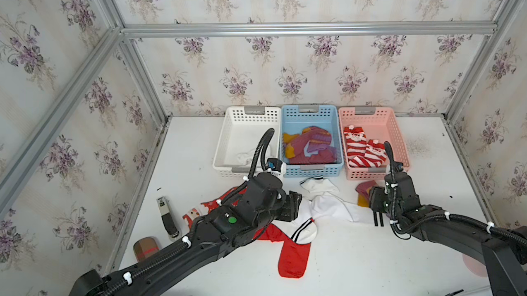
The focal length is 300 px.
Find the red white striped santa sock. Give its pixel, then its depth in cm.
(356, 136), 113.0 cm
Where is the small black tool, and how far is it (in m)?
(163, 206), 0.922 m
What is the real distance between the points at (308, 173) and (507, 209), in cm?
63.5
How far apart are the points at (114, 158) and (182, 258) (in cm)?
63.1
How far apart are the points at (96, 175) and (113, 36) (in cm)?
40.8
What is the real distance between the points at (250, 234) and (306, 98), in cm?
71.9
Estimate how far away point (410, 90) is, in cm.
118.9
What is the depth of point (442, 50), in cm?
105.7
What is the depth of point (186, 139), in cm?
120.4
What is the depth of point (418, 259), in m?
0.863
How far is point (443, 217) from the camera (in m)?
0.600
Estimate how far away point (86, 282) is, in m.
0.412
